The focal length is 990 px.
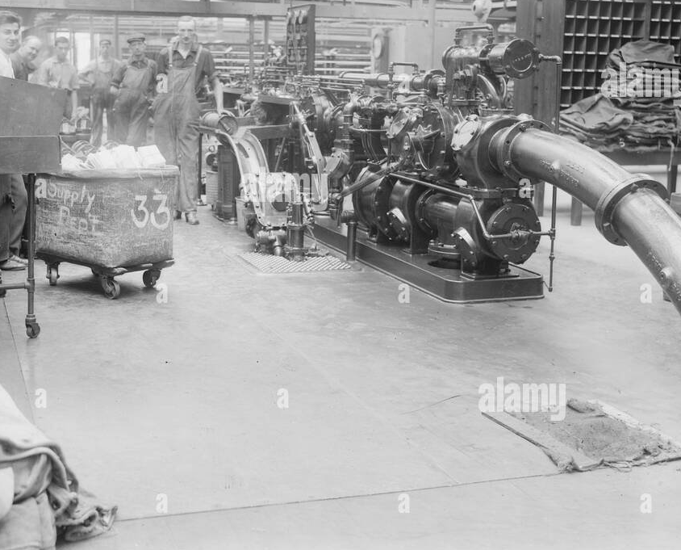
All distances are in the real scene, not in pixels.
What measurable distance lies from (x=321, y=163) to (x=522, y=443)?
479cm

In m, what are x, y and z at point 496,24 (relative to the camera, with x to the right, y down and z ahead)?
(2.46, -3.95, 15.69)

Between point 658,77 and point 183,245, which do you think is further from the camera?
point 658,77

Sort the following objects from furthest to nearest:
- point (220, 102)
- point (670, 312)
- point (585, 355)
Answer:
point (220, 102), point (670, 312), point (585, 355)

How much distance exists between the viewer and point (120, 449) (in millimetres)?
3819

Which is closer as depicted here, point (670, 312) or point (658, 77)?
point (670, 312)

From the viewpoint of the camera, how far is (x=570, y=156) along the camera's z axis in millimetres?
5552

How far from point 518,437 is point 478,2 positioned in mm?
6297

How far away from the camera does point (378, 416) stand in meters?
4.32

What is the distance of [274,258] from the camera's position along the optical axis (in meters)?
7.77

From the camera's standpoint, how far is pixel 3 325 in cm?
553

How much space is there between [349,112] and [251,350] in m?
3.47

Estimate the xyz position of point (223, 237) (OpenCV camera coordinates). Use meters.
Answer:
(-1.04, -0.33, 8.75)

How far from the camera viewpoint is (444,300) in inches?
257

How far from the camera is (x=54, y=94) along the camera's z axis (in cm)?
529

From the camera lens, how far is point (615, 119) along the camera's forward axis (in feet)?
33.2

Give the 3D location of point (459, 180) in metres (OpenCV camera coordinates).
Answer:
(0.81, -0.64, 6.80)

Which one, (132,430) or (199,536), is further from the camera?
(132,430)

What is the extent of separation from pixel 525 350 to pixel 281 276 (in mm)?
2283

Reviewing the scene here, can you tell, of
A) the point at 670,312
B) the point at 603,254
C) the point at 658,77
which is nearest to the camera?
the point at 670,312

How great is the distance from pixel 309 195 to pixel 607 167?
11.8ft

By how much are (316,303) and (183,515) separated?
318 centimetres

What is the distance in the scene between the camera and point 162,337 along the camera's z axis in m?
5.43
